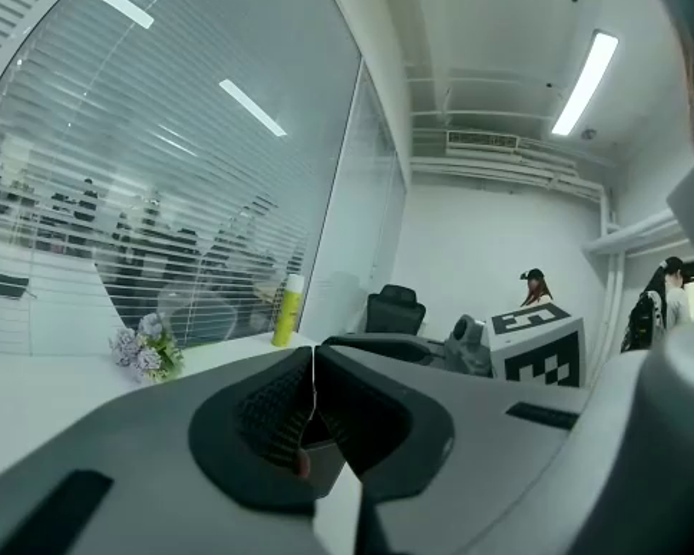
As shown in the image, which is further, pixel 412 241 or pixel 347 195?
pixel 412 241

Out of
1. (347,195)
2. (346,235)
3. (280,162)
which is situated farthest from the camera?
(346,235)

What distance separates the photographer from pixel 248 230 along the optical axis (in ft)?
1.864

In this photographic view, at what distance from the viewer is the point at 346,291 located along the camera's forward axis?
1449 millimetres

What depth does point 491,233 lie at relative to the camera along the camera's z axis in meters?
2.773

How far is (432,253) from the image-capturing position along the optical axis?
2930 millimetres

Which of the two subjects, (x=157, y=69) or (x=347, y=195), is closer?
(x=157, y=69)

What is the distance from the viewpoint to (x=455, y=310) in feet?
9.245

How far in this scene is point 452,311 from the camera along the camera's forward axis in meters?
2.824

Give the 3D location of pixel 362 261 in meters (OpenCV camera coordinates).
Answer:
(0.113, -0.115, 1.609)

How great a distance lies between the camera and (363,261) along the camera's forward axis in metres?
1.649

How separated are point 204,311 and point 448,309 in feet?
9.562

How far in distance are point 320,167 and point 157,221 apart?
2.195ft

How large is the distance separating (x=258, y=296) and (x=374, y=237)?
51.24 inches

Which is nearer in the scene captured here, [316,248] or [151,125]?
[151,125]

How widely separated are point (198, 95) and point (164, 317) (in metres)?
0.521

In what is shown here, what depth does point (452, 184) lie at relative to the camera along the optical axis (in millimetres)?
2935

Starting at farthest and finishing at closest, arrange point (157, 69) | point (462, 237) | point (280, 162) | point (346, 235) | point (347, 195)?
point (462, 237) → point (346, 235) → point (347, 195) → point (280, 162) → point (157, 69)

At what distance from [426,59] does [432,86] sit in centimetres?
38.7

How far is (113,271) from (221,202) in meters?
0.294

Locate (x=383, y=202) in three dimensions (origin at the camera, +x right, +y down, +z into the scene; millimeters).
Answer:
(335, -648, 1847)

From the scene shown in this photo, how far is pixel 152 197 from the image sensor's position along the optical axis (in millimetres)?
300

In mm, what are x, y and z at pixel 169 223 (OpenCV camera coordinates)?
(-369, -106, 351)
